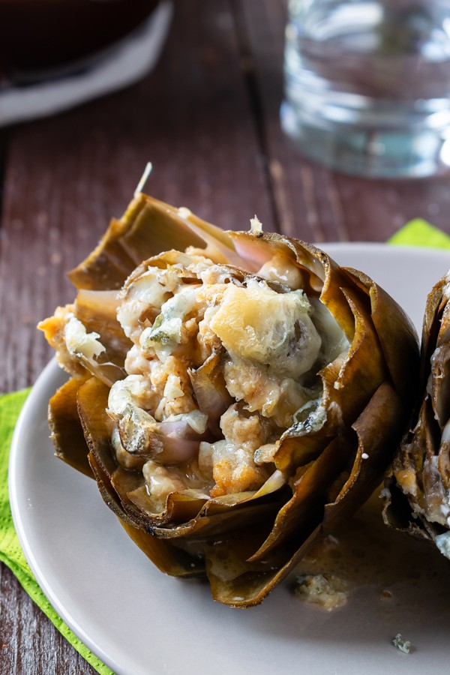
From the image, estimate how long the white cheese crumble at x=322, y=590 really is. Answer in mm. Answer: 12
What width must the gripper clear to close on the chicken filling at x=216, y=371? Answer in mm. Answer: 62
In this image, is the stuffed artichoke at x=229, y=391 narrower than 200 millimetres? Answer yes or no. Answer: Yes
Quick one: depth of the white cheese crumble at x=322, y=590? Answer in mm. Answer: 318
